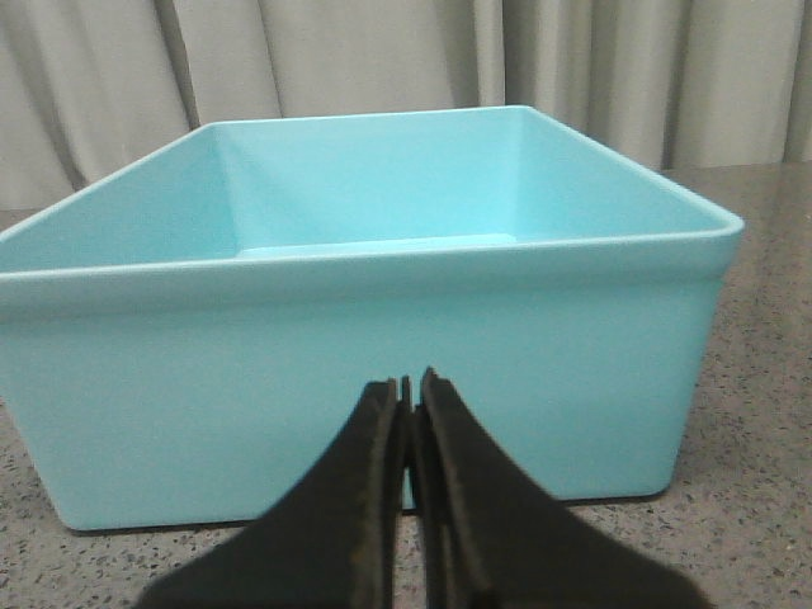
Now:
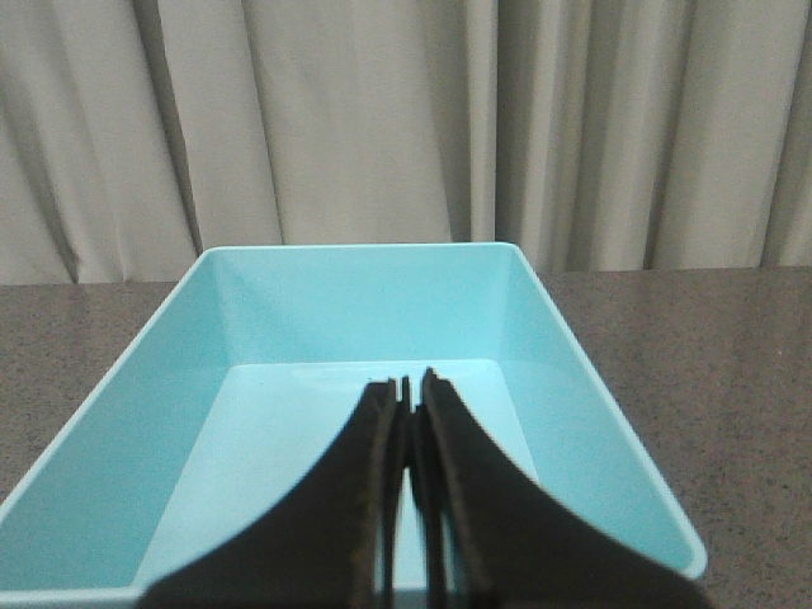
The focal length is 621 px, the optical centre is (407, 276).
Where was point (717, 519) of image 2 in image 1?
[751, 337]
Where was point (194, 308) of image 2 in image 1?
[196, 169]
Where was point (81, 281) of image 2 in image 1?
hidden
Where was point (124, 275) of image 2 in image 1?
hidden
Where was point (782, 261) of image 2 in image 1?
[804, 157]
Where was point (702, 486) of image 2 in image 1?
[733, 314]
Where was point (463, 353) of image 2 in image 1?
[477, 229]
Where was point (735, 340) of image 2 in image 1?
[761, 213]
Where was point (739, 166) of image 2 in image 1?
[757, 51]
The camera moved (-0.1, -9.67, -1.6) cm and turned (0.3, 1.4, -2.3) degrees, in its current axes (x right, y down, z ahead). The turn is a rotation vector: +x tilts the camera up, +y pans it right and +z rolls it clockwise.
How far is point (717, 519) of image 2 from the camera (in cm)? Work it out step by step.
Same point in image 1: (751, 337)
Lens distortion: small
Corrected for the turn = (751, 337) rotated by (-0.3, -1.4, 2.3) degrees = (729, 353)
Parallax in y = 353 - 519 = -166 px
Pixels from centre = 353 - 276 = 77 px
Depth = (focal length * move down - pixels from centre * move ahead) / parallax = (621 * (-9.67) - 77 * (-1.6)) / (-166) = (-6005.07 - (-123.2)) / (-166) = -5881.87 / (-166) = 35.4 cm
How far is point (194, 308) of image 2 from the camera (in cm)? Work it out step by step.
Same point in image 1: (196, 169)
Lens distortion: small
Corrected for the turn = (196, 169) rotated by (-0.3, -1.4, 2.3) degrees = (184, 163)
Parallax in y = 163 - 308 = -145 px
Pixels from centre = 163 - 276 = -113 px
Depth = (focal length * move down - pixels from centre * move ahead) / parallax = (621 * (-9.67) - (-113) * (-1.6)) / (-145) = (-6005.07 - 180.8) / (-145) = -6185.87 / (-145) = 42.7 cm
